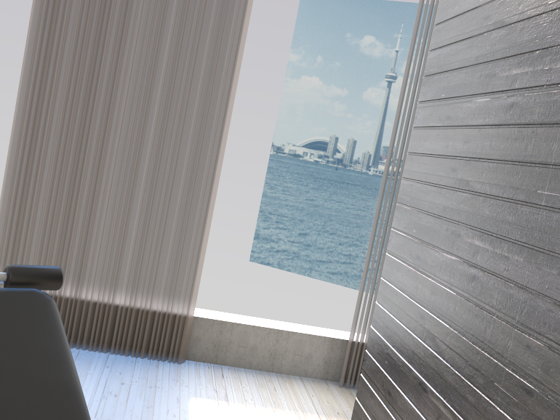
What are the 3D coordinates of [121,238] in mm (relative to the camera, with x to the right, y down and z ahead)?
(-866, 157, 3508)

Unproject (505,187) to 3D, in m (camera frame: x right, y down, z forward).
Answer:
(0.77, -0.08, 2.21)

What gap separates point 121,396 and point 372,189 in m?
30.4

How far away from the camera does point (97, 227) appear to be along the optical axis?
347cm

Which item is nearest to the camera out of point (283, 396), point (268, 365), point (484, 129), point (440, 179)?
point (484, 129)

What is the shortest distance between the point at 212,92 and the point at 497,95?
1.61 meters

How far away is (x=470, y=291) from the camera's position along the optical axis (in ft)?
7.65

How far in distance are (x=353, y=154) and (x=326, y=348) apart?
2980 cm

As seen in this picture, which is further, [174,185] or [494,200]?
[174,185]

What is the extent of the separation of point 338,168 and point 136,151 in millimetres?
30323

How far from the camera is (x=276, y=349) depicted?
12.4 ft

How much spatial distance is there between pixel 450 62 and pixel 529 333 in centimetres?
138

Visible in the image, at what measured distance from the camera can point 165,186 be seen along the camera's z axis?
3512 mm

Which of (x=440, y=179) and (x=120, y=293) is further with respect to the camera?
(x=120, y=293)

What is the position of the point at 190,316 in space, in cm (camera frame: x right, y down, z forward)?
(-50, 60, 362)

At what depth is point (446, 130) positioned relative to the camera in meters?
2.79

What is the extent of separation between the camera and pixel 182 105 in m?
3.46

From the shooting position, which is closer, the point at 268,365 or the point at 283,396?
the point at 283,396

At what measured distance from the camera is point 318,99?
111 feet

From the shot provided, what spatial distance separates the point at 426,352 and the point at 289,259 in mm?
31993

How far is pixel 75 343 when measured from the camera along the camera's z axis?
3.54 meters

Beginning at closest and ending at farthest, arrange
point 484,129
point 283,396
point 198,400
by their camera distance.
point 484,129
point 198,400
point 283,396

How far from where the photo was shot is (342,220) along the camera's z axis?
33464 millimetres
